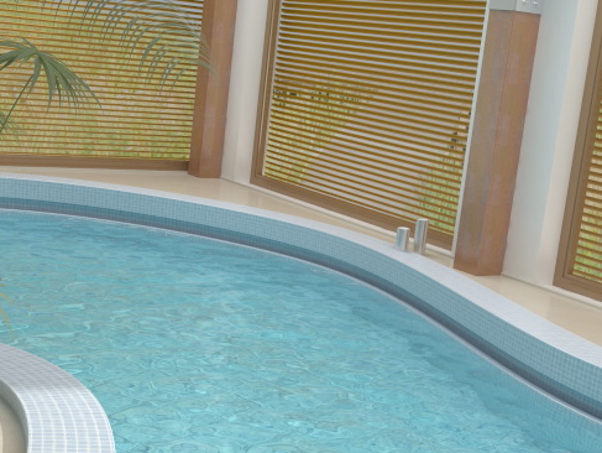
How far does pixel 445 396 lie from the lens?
22.1 feet

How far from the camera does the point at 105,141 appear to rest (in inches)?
740

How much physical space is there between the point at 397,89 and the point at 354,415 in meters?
5.73

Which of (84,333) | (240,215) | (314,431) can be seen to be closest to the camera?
(314,431)

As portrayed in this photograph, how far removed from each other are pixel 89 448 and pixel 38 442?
0.69ft

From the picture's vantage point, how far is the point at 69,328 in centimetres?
729

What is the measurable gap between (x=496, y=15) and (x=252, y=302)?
122 inches

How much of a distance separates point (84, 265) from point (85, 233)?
1389 mm

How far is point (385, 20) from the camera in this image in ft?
37.9

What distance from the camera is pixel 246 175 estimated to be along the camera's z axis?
13.3 m

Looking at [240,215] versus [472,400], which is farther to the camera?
[240,215]

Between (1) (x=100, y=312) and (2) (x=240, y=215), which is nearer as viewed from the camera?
(1) (x=100, y=312)

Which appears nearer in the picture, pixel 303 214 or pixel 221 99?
pixel 303 214

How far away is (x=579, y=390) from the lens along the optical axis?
6690 millimetres

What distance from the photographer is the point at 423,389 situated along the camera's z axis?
6835 millimetres

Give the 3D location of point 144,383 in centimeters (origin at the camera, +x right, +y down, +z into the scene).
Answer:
(-91, 91, 636)

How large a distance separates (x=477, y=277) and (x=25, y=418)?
5.23 meters

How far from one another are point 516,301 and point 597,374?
6.27 ft

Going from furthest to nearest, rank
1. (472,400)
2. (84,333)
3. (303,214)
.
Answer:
(303,214) > (84,333) > (472,400)

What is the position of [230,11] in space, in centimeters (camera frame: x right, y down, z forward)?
(-84, -254, 1308)

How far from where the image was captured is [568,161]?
355 inches

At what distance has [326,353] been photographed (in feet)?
24.2

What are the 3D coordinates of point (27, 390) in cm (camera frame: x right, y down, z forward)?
(-126, 76, 504)
